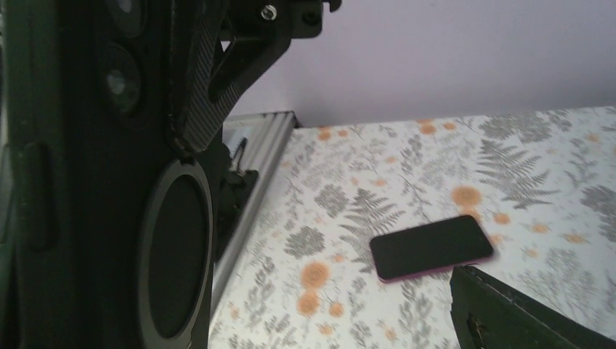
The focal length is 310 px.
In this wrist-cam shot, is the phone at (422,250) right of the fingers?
Yes
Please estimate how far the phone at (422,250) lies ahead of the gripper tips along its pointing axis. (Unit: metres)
Measured along the approach axis, the fingertips are short of the phone at (422,250) by 0.259 m.
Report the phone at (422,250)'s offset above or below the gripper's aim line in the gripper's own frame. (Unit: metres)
For the arm to point straight at the phone at (422,250), its up/down shift in the end effector's frame is 0.189 m down.
